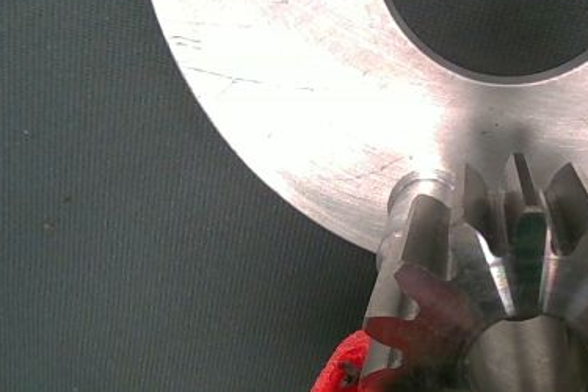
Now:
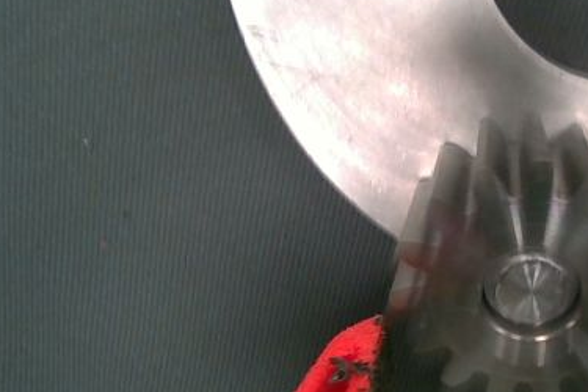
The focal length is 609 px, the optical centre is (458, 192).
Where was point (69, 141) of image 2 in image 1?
[11, 135]
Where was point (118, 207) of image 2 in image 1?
[59, 195]
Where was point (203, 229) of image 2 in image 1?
[138, 215]
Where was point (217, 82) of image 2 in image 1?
[145, 80]
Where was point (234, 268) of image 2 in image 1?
[168, 250]
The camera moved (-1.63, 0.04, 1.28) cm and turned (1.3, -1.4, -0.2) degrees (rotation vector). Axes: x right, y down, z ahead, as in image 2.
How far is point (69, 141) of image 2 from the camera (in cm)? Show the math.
Match in image 1: (11, 135)
Lens distortion: too large to triangulate
Depth by eye ≈ 12.0 cm
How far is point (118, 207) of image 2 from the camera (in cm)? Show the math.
Match in image 1: (59, 195)
Lens distortion: too large to triangulate
Depth by eye ≈ 12.4 cm
